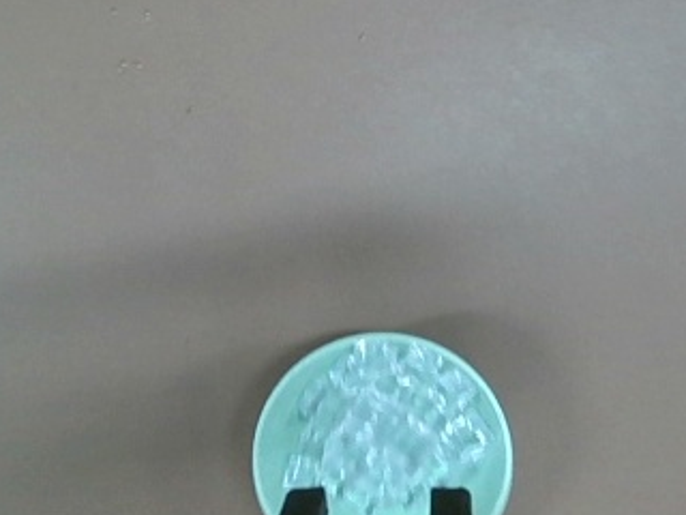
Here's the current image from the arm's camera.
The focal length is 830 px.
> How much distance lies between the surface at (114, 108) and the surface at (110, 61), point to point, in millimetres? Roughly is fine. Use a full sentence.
Measured point to point, the surface at (114, 108) and the surface at (110, 61) are 26 mm apart.
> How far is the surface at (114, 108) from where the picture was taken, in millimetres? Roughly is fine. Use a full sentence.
The estimated depth of the surface at (114, 108) from the camera is 478 mm.
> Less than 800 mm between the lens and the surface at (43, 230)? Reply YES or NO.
YES
